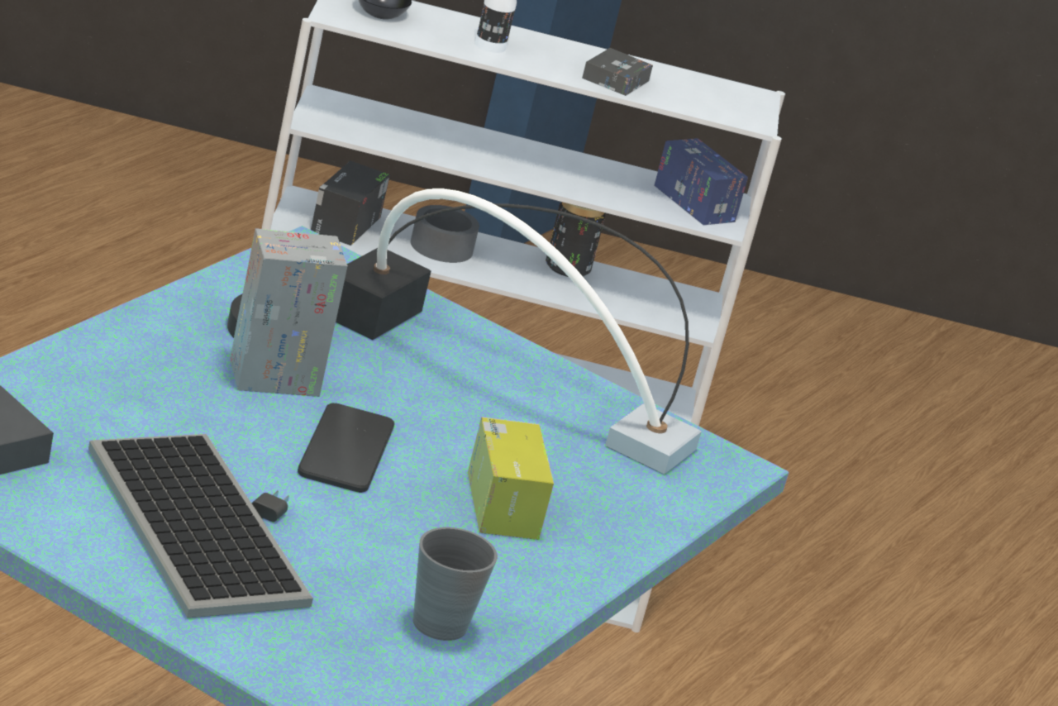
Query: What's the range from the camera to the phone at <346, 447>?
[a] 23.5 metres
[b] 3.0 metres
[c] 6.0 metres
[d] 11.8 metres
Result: [b] 3.0 metres
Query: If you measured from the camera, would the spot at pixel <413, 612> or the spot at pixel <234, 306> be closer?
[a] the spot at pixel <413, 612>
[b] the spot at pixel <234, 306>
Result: [a] the spot at pixel <413, 612>
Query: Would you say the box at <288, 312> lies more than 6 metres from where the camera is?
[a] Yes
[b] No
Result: [b] No
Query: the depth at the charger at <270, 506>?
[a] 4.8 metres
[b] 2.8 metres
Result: [b] 2.8 metres
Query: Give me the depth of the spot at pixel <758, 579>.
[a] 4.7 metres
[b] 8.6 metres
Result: [a] 4.7 metres
